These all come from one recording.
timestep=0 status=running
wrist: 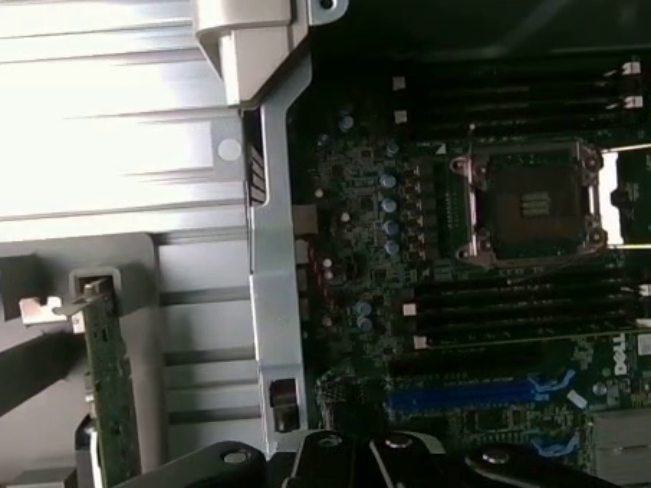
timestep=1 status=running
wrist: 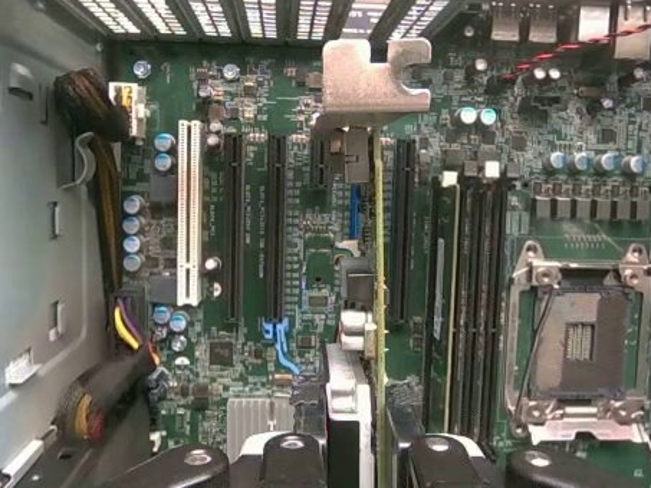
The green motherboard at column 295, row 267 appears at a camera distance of 279 millimeters.
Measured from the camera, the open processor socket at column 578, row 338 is 291 millimeters away.
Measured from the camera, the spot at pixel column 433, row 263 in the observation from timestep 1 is 281 millimeters away.
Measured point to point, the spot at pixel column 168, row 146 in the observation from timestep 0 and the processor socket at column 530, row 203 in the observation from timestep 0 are 234 millimeters apart.
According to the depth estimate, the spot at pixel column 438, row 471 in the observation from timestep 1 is 100 millimeters from the camera.
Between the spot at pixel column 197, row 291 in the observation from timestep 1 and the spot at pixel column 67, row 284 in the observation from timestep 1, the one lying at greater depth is the spot at pixel column 197, row 291 in the observation from timestep 1.
